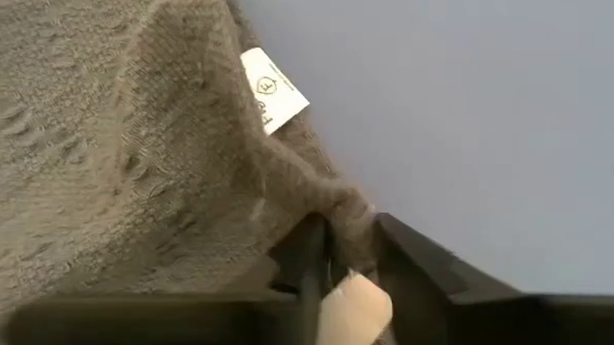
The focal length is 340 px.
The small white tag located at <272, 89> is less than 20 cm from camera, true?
Yes
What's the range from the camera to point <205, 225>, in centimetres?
About 10.7 cm from the camera.
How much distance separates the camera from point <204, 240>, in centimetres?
Roughly 10.6 cm.
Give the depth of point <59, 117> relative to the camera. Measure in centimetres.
Close to 10.8 cm.
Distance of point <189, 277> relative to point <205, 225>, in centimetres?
Estimated: 1.6 cm.
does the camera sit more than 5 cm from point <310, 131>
Yes
